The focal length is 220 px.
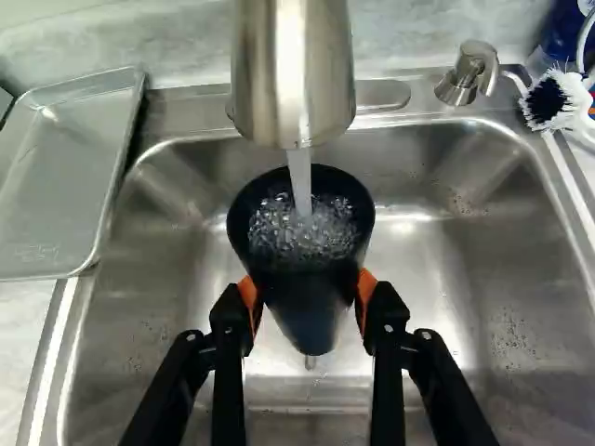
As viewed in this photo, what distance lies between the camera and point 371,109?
30.2cm

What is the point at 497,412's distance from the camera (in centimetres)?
28.5

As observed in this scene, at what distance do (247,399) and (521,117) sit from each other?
565mm

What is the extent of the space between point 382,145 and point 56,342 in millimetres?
463

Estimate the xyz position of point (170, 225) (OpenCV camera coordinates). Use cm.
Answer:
(-22.5, -1.1, 36.9)

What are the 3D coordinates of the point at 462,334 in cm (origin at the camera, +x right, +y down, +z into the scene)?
(25.4, 16.8, 35.9)

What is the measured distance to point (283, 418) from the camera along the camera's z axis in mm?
328

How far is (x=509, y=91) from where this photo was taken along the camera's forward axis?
0.301 meters

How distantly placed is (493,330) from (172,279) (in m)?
0.503

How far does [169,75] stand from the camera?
348 mm

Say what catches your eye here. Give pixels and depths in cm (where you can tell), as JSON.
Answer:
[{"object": "black cup", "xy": [314, 326]}, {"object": "faucet", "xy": [293, 69], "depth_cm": 7.4}, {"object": "metal tray", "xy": [66, 166], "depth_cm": 30.5}, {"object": "brush", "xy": [551, 99], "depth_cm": 25.0}, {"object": "soap pump", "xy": [468, 72], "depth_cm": 26.7}]

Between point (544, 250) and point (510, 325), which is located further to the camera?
point (510, 325)

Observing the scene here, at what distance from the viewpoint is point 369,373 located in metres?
0.353

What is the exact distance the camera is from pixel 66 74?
0.335 metres

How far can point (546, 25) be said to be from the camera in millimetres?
282

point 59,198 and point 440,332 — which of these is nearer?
point 59,198

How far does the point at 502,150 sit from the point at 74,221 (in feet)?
1.829

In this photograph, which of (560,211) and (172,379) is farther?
(560,211)
